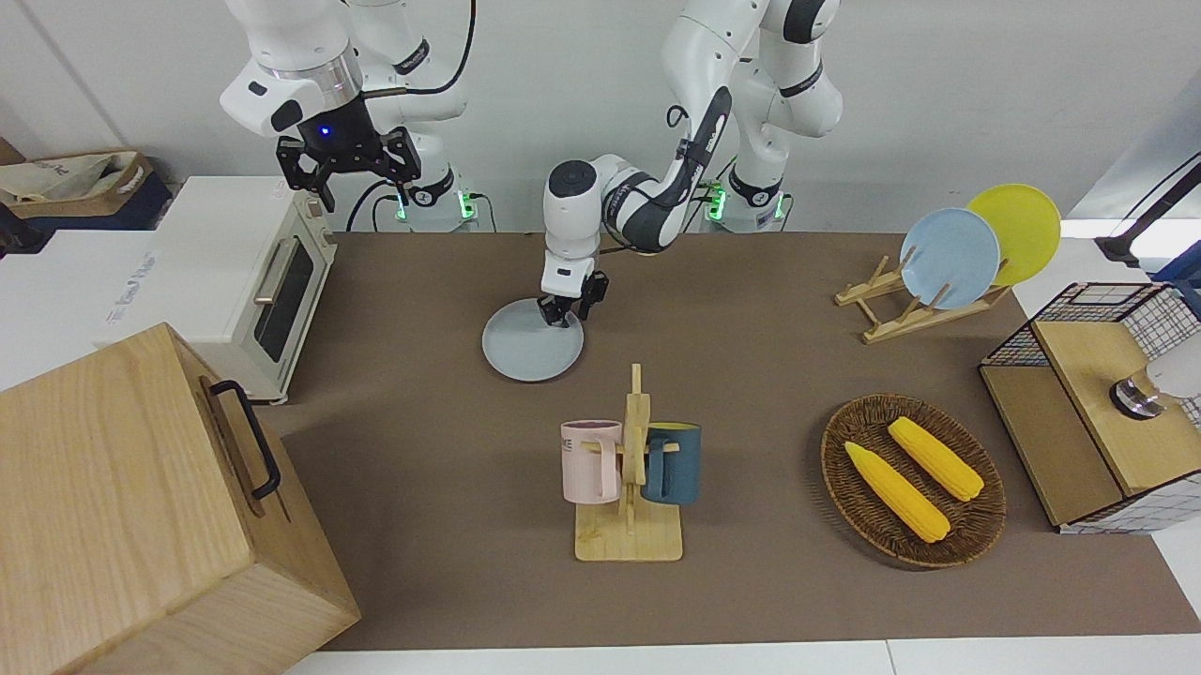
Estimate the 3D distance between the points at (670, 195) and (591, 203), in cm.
11.6
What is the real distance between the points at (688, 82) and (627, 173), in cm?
15.4
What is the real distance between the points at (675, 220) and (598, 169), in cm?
13.8
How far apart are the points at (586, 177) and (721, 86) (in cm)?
23.2
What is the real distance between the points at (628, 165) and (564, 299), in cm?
26.4
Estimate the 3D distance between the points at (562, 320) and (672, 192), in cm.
34.2
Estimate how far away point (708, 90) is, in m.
0.814
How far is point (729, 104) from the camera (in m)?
0.837
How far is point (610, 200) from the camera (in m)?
0.873
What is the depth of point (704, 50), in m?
0.804
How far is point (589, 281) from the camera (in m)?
0.987
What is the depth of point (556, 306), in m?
1.063
